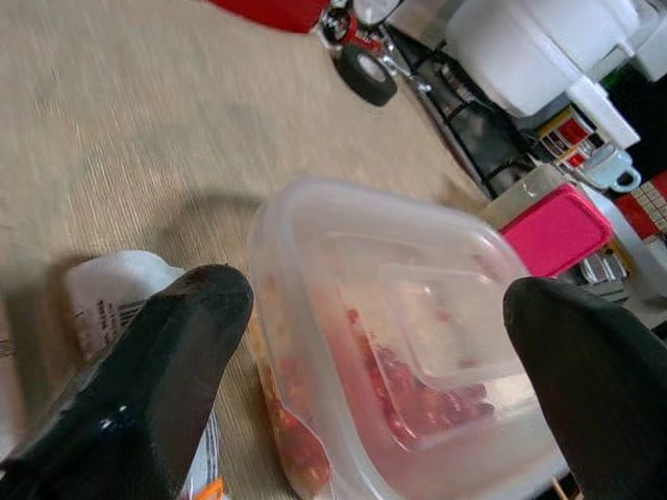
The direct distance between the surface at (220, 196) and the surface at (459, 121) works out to 43 cm.
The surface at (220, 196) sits 22 cm from the camera.
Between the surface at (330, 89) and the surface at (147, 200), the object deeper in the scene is the surface at (330, 89).
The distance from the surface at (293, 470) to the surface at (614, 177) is 98 cm.
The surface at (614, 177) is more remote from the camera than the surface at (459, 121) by 33 cm.
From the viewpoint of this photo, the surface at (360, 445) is 12 cm away.
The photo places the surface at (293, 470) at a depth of 16 cm.
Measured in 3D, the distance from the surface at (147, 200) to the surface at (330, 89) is 25 cm.
